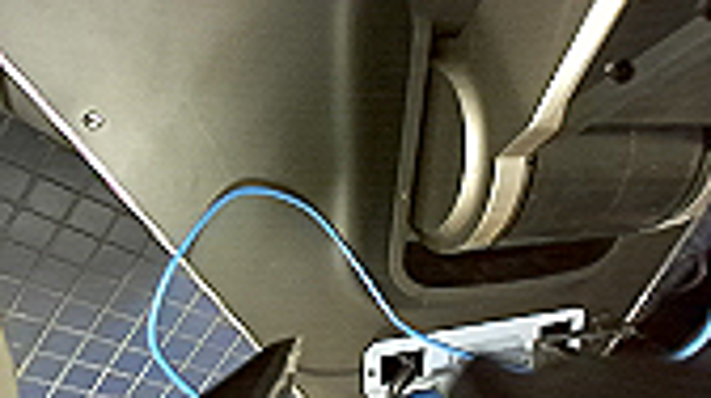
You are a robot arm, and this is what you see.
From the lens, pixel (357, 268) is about 276 millimeters away.
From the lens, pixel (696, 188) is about 229 millimeters away.
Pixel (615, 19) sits 138 millimeters from the camera.
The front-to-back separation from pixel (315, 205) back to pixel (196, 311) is 363 millimeters.
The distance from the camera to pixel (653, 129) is 211 millimeters.
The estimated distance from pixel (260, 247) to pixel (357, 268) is 71 millimeters.
